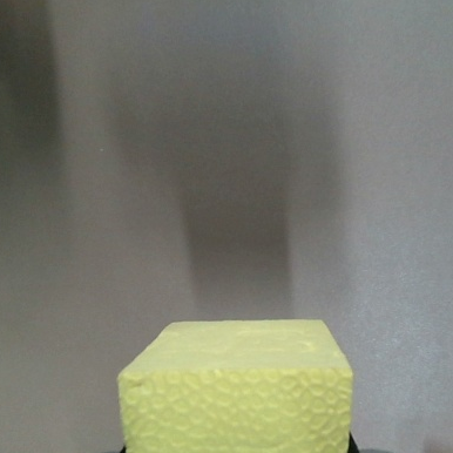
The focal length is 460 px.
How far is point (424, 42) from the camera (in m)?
0.260
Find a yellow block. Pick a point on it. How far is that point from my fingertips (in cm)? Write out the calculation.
Where the fingertips would meet: at (246, 423), depth ≈ 16.4 cm
Yellow block: at (235, 407), depth ≈ 11.0 cm
Forward = object depth − fingertip depth = 11.0 − 16.4 = -5.4 cm
Right of the fingertips ≈ 0.1 cm
Down from the fingertips ≈ -2.3 cm
Total distance = √(forward² + right² + down²) = √((-5.4)² + 0.1² + (-2.3)²) = 5.9 cm
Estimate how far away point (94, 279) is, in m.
0.302
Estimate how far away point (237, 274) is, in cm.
29.1
